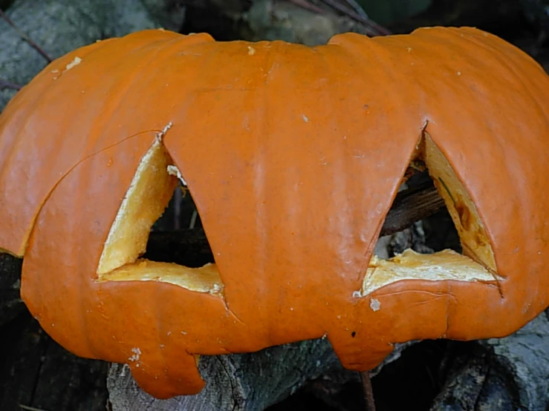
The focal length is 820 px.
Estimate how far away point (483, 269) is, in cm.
40.5
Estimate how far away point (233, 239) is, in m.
0.384
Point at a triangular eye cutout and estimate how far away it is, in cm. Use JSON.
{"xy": [462, 222], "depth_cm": 42.2}
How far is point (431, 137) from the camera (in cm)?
39.6
